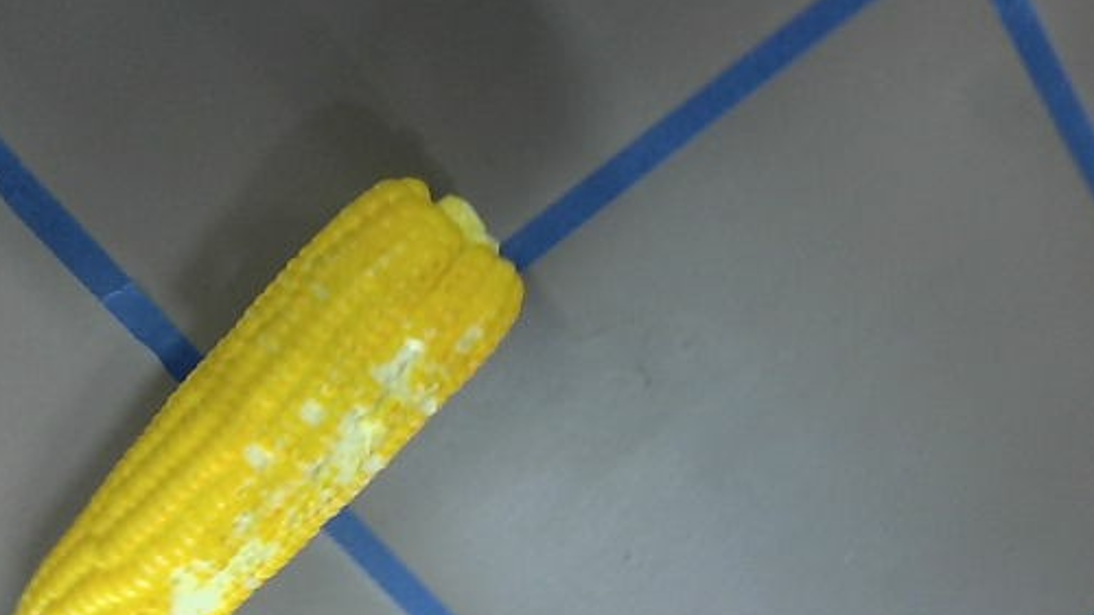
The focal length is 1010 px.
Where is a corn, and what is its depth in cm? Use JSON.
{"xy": [270, 497], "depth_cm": 23.5}
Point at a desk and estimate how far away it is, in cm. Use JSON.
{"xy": [830, 333], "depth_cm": 29.4}
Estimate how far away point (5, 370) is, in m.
0.255
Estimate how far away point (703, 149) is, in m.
0.274
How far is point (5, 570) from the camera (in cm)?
26.8
